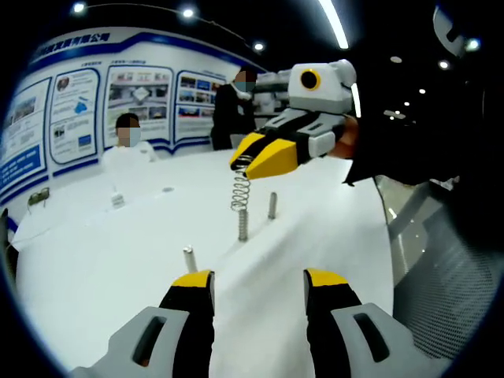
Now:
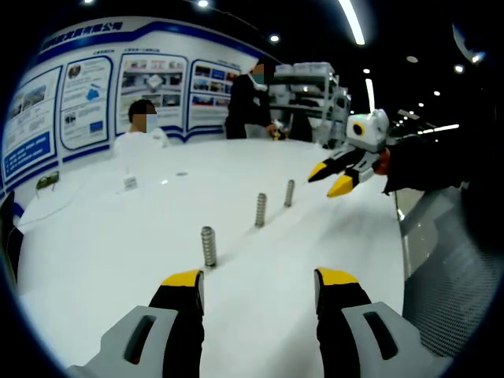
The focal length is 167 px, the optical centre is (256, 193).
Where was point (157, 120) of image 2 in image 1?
[142, 134]
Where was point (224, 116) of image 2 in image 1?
[210, 127]
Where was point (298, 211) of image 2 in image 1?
[282, 223]
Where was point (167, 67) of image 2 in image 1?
[153, 79]
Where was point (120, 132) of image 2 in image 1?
[109, 146]
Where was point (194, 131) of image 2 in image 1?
[181, 143]
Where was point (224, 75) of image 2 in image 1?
[210, 86]
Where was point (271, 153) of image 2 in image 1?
hidden
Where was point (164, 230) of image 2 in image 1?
[151, 248]
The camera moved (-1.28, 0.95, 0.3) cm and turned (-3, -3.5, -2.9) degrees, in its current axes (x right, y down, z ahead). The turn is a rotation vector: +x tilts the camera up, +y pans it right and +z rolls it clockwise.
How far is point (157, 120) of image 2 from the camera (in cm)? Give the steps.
Same point in image 1: (142, 134)
Lens distortion: too large to triangulate
Depth ≈ 171.1 cm
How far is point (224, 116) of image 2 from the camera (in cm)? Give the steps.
Same point in image 1: (210, 127)
Lens distortion: too large to triangulate
Depth ≈ 248.5 cm
